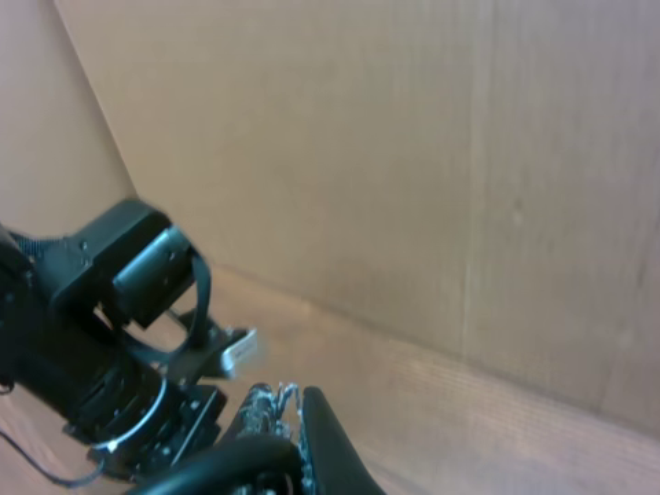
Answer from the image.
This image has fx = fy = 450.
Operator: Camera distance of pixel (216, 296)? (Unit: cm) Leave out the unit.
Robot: 75.5
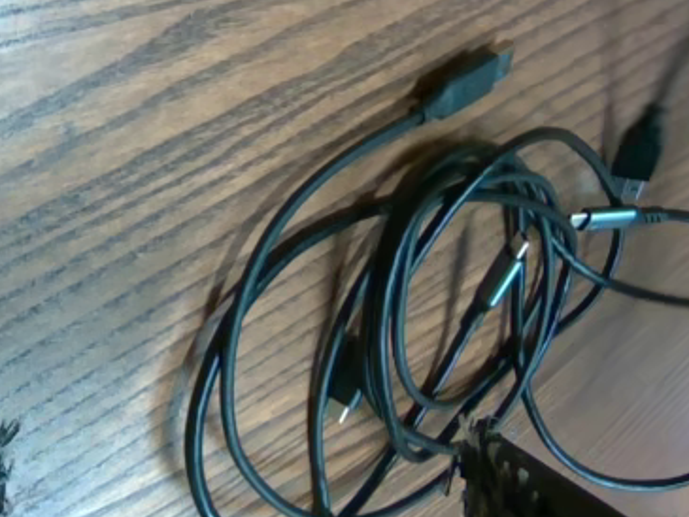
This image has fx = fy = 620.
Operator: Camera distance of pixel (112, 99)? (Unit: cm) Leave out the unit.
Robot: 13.3
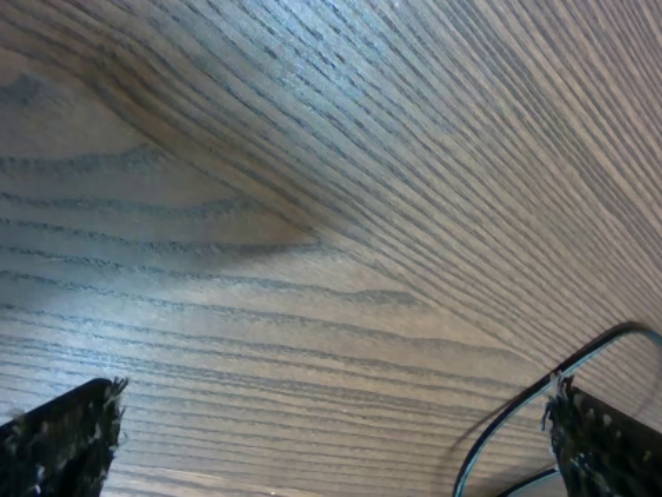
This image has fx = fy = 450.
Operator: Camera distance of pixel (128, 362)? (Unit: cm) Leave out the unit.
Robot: 15.9
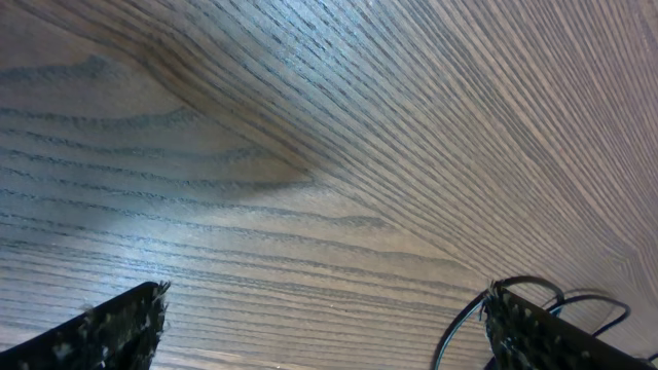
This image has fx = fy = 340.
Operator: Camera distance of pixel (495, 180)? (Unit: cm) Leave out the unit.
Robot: 20.9
